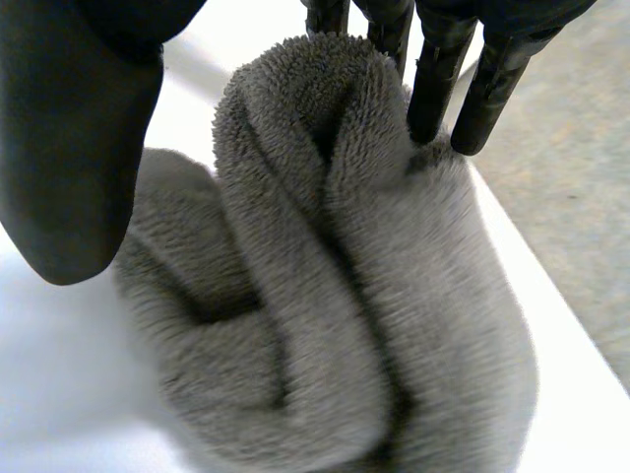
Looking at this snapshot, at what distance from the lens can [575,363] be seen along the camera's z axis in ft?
1.585

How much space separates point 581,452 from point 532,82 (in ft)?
2.052

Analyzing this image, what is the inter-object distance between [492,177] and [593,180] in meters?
0.165

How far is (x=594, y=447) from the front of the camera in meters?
0.384

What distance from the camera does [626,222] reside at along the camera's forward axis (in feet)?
1.867

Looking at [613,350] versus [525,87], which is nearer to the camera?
[613,350]

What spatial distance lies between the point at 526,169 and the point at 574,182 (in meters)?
0.084

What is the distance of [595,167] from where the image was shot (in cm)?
61.4

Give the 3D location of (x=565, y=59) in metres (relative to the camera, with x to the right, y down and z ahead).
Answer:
(0.451, -0.308, 0.681)

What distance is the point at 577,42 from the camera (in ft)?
2.207

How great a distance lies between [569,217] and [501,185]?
0.132 m

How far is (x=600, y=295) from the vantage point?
57.6cm

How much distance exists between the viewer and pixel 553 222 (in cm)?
64.4

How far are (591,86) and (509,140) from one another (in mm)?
146

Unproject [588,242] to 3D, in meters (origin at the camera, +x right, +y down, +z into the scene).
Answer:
(0.432, 0.015, 0.601)

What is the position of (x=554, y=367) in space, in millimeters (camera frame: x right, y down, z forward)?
(279, 154, 441)

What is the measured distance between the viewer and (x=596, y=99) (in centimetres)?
63.2

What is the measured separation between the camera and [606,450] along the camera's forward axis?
1.299ft

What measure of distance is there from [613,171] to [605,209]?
0.195 ft
